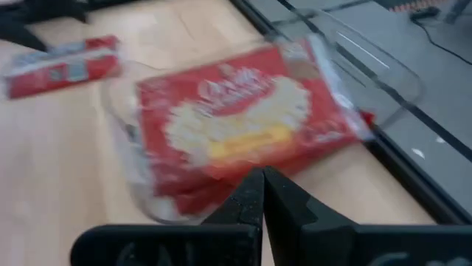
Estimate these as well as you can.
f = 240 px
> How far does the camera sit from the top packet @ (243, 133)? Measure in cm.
18.2 cm.
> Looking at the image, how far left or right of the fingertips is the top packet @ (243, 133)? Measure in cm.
Something like 0.5 cm left.
